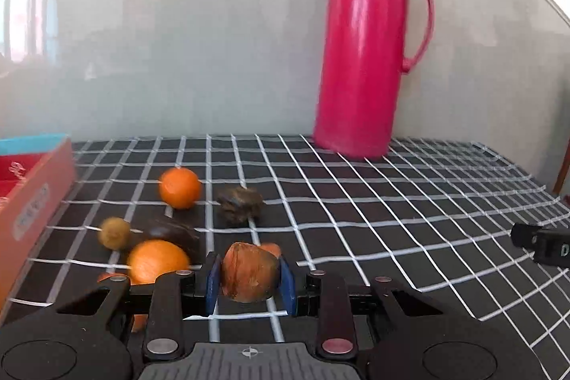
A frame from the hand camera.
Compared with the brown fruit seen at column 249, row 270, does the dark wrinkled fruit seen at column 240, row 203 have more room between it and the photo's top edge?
No
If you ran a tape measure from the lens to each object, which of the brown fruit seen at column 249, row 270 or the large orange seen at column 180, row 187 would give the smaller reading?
The brown fruit
